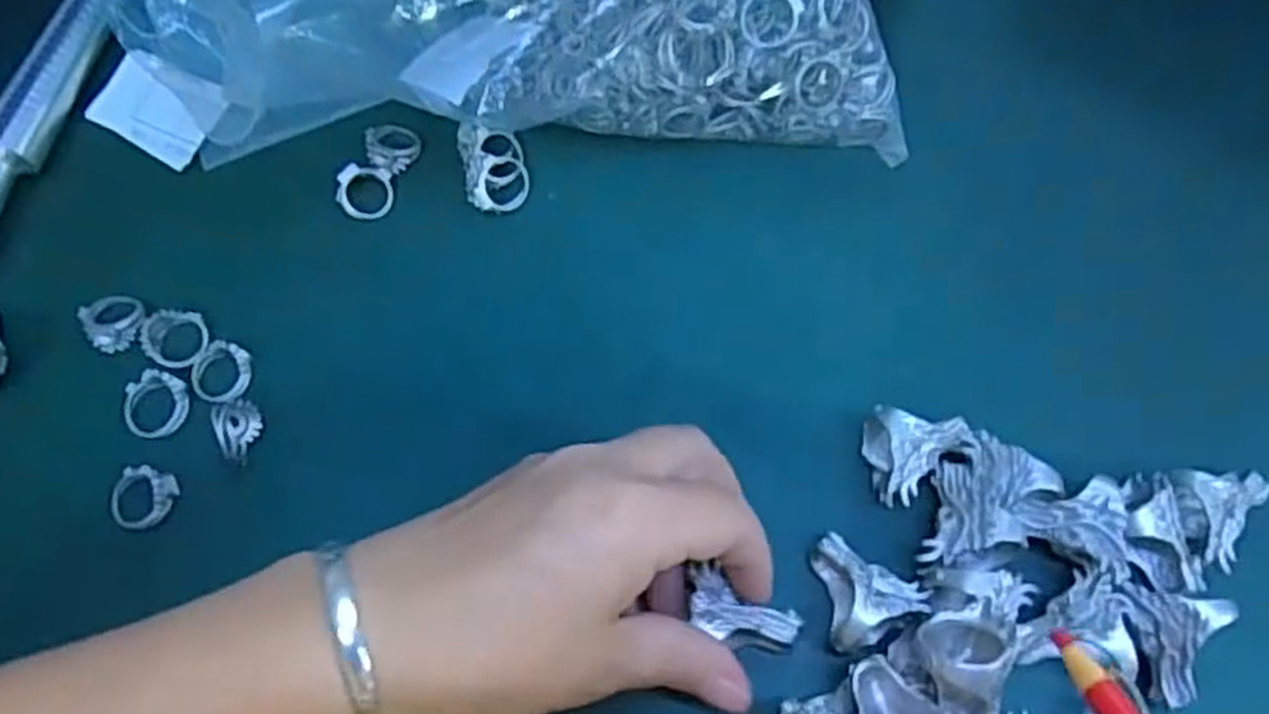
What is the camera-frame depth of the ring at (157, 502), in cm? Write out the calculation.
Opposite edges: (110, 495), (180, 495)
True size parallel to the image plane ≈ 2.4 cm
Size in the image = 180 - 110 = 70 px
Focal length ≈ 940 px
Distance = focal length × true size / size in the image = 940 × 2.4 / 70 = 32.2 cm
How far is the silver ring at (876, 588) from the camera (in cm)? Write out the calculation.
Opposite edges: (829, 532), (860, 651)
True size parallel to the image plane ≈ 4.0 cm
Size in the image = √((860 - 829)² + (651 - 532)²) = 123 px
Distance = focal length × true size / size in the image = 940 × 4.0 / 123 = 30.6 cm
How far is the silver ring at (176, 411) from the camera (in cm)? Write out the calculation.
Opposite edges: (156, 368), (156, 439)
True size parallel to the image plane ≈ 2.5 cm
Size in the image = 439 - 368 = 71 px
Distance = focal length × true size / size in the image = 940 × 2.5 / 71 = 33.1 cm
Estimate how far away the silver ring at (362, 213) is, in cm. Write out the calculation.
Opposite edges: (335, 192), (395, 192)
True size parallel to the image plane ≈ 2.3 cm
Size in the image = 395 - 335 = 60 px
Distance = focal length × true size / size in the image = 940 × 2.3 / 60 = 36.0 cm
